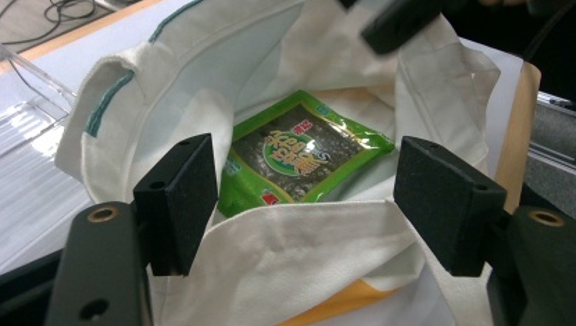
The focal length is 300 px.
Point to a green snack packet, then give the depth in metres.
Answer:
[301, 156], 0.262 metres

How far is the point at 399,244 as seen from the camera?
165 mm

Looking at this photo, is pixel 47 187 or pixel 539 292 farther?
pixel 47 187

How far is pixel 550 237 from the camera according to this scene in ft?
0.205

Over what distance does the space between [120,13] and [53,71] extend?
0.523 ft

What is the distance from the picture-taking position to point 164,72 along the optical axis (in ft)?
0.571

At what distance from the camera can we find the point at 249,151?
0.260m

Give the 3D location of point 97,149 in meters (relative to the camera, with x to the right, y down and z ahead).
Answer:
(-0.084, -0.006, 0.132)

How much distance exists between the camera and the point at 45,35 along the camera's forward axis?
1491 mm

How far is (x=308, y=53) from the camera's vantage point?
0.967ft

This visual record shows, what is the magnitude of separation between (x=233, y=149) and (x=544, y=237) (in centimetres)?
22.3

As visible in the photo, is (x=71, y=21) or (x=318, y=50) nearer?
(x=318, y=50)

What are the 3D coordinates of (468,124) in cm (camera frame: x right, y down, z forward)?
(13.6, -2.9, 22.6)

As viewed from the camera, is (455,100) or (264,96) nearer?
(455,100)

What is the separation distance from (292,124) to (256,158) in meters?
0.055

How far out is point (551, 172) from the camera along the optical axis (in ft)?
3.916

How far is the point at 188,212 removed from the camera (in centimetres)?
8.5

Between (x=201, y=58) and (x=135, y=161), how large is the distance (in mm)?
88
